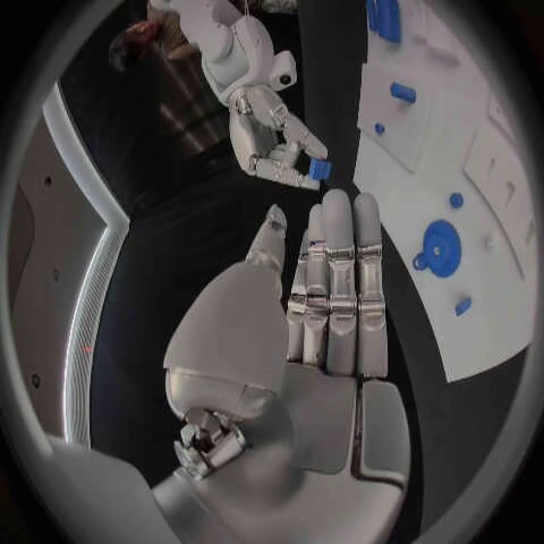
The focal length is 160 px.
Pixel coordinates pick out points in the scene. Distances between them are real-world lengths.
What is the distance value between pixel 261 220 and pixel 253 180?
1.126 feet

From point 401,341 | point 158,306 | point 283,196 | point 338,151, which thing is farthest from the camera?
point 283,196

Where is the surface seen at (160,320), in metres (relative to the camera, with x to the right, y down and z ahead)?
(-0.625, 0.210, 0.696)

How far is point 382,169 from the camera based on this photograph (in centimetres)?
21.8

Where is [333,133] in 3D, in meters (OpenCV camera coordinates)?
(0.164, -0.309, 0.346)

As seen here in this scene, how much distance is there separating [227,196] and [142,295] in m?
0.791

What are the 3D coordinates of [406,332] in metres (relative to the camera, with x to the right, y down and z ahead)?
(0.258, 0.095, 0.228)

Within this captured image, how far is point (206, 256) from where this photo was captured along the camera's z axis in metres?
0.824

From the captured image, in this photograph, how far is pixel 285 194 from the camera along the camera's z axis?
943 mm

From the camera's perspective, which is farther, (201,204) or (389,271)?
(201,204)

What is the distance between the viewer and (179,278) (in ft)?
2.592

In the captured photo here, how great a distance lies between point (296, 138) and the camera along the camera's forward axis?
186mm

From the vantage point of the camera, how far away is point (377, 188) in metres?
0.250

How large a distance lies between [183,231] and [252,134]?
37.68 inches

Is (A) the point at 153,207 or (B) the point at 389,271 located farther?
(A) the point at 153,207

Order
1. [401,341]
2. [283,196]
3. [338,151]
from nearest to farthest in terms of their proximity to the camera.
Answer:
[401,341] < [338,151] < [283,196]

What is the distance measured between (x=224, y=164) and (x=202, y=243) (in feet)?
2.309

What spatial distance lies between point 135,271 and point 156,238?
10.32 inches

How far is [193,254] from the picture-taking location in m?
0.846

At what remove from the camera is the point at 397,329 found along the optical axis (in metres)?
0.248

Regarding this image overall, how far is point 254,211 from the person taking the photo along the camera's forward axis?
2.998ft

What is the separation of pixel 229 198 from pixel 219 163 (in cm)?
47.5

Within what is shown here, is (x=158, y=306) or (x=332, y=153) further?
(x=158, y=306)
